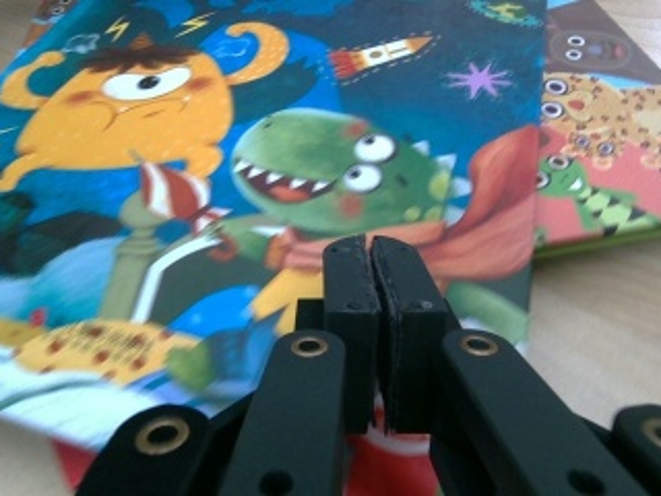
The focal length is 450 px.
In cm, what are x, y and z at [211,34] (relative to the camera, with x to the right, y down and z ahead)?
(-5.1, -9.2, 19.3)

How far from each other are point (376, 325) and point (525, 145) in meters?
0.095

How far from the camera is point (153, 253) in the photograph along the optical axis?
13.0 centimetres

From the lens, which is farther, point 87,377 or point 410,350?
point 87,377

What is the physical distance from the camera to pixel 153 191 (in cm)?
14.4

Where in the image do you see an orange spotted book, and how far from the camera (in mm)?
(633, 156), 145 mm

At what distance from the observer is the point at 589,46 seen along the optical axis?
17.8 centimetres

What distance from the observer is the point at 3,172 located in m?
0.155

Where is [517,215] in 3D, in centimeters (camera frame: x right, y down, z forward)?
(5.2, -0.9, 12.4)

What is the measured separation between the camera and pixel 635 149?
14.6 centimetres

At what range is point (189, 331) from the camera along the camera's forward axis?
11.5 centimetres

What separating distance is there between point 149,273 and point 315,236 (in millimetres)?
48

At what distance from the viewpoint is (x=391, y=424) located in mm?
76

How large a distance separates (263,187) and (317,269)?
36mm

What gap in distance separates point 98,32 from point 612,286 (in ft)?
0.766

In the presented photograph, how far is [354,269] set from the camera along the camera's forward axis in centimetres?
8.6

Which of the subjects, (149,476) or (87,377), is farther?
(87,377)
